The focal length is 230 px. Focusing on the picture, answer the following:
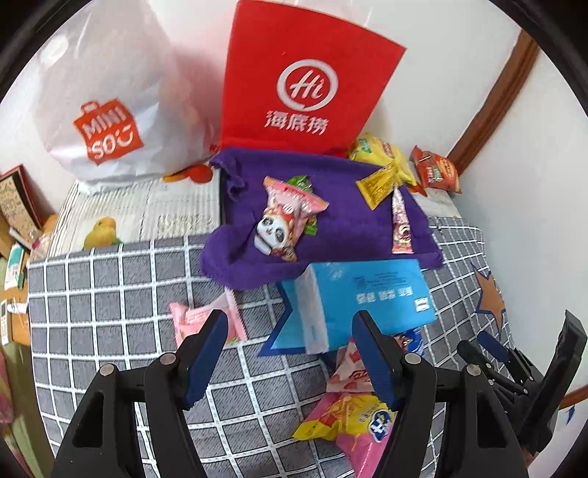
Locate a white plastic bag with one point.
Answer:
[106, 110]

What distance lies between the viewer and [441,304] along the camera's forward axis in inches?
12.07

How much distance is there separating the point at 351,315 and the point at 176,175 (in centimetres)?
31.5

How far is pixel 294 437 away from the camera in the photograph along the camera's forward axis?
0.171 m

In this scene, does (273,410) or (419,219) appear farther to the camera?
(419,219)

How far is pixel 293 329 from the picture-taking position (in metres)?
0.238

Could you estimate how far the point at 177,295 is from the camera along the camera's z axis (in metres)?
0.221

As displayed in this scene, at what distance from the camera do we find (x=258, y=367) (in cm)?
21.0

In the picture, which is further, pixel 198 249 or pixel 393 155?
pixel 393 155

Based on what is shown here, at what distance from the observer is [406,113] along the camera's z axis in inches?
16.47

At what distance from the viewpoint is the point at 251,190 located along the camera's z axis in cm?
32.1

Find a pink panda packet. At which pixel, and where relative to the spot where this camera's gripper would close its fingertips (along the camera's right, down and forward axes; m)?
(283, 221), offset (-0.007, -0.072, 0.112)

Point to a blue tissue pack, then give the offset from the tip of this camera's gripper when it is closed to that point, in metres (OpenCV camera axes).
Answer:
[368, 298], offset (0.078, 0.008, 0.081)

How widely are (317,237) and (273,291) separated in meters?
0.100

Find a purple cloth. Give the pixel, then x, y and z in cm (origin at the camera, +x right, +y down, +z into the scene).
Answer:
[342,221], at (8.0, -5.2, 33.5)

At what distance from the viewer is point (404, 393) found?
0.059 meters

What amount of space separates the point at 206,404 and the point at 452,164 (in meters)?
0.787

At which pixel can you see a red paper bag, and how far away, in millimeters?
(309, 85), 246 millimeters

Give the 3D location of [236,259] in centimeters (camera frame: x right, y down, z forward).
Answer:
(-5.6, 0.4, 23.4)

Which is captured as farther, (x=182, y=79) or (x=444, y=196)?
(x=444, y=196)

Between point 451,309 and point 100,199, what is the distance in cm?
60.0

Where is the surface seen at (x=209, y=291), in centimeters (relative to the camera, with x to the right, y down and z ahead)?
(-8.8, 3.9, 23.4)

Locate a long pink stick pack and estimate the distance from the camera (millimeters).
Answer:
(401,221), 340 millimeters
